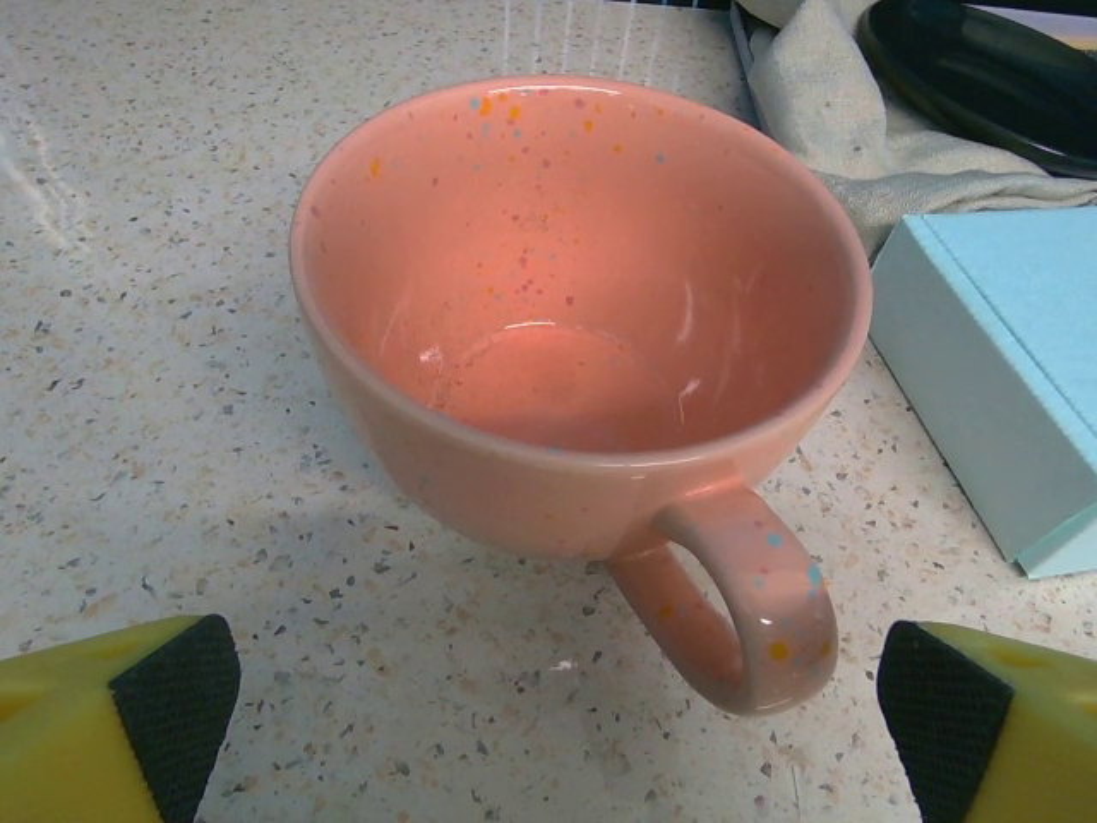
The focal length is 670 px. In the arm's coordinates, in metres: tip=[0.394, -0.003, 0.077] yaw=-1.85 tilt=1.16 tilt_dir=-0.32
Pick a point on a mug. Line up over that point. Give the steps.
Mug: at (585, 299)
Spot straight below the gripper: (528, 759)
Gap right in the picture: about 0.011 m
Gap up in the picture: about 0.114 m
Picture right, in the arm's axes = (cos(yaw), sin(yaw)) = (cos(-1.85), sin(-1.85)) = (-0.276, -0.961)
Picture up, in the arm's axes = (-sin(yaw), cos(yaw)) = (0.961, -0.276)
Move = gap right * picture right + gap up * picture up = 0.011 * (-0.276, -0.961) + 0.114 * (0.961, -0.276) = (0.107, -0.042) m
Goal = tip + move = (0.394, -0.003) + (0.107, -0.042) = (0.501, -0.045) m
Length of the move = sqrt(0.107^2 + (-0.042)^2) = 0.115 m
Lined up before the move (within 0.02 m)? 0.115 >= 0.02, so no
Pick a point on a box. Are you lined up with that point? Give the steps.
Box: at (984, 324)
Spot straight below the gripper: (528, 759)
Gap right in the picture: about 0.120 m
Gap up in the picture: about 0.103 m
Picture right, in the arm's axes = (cos(yaw), sin(yaw)) = (cos(-1.85), sin(-1.85)) = (-0.276, -0.961)
Picture up, in the arm's axes = (-sin(yaw), cos(yaw)) = (0.961, -0.276)
Move = gap right * picture right + gap up * picture up = 0.120 * (-0.276, -0.961) + 0.103 * (0.961, -0.276) = (0.066, -0.144) m
Goal = tip + move = (0.394, -0.003) + (0.066, -0.144) = (0.460, -0.147) m
Length of the move = sqrt(0.066^2 + (-0.144)^2) = 0.158 m
Lined up (within 0.02 m)? 0.158 >= 0.02, so no
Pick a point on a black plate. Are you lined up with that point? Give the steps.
Black plate: at (996, 81)
Spot straight below the gripper: (528, 759)
Gap right in the picture: about 0.213 m
Gap up in the picture: about 0.293 m
Picture right, in the arm's axes = (cos(yaw), sin(yaw)) = (cos(-1.85), sin(-1.85)) = (-0.276, -0.961)
Picture up, in the arm's axes = (-sin(yaw), cos(yaw)) = (0.961, -0.276)
Move = gap right * picture right + gap up * picture up = 0.213 * (-0.276, -0.961) + 0.293 * (0.961, -0.276) = (0.223, -0.286) m
Goal = tip + move = (0.394, -0.003) + (0.223, -0.286) = (0.617, -0.289) m
Length of the move = sqrt(0.223^2 + (-0.286)^2) = 0.363 m
Lined up (within 0.02 m)? 0.363 >= 0.02, so no
